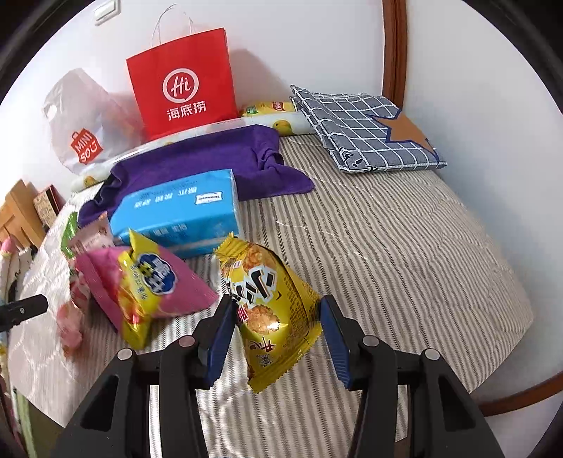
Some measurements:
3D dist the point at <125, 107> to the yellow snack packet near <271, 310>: 62.9 cm.
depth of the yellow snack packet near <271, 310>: 9.6 cm.
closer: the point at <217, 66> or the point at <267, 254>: The point at <267, 254>.
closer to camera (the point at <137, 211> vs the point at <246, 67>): The point at <137, 211>.
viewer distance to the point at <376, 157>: 31.0 cm.
